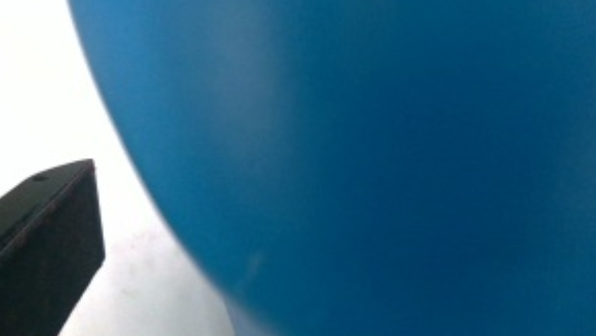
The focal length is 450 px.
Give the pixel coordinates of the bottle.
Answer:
(407, 128)

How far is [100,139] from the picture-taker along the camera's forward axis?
0.210 m

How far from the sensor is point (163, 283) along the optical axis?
174 millimetres

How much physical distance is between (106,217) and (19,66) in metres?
0.115

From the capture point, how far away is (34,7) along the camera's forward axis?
26.2 cm

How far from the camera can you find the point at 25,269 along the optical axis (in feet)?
0.217

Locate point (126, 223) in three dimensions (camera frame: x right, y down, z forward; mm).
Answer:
(-73, 24, 187)

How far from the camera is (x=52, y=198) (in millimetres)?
74

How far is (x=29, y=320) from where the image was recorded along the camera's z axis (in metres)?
0.067

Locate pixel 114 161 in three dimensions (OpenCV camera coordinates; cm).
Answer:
(-8.6, -0.3, 20.4)

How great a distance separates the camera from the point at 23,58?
239mm

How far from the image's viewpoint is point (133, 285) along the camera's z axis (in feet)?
0.570
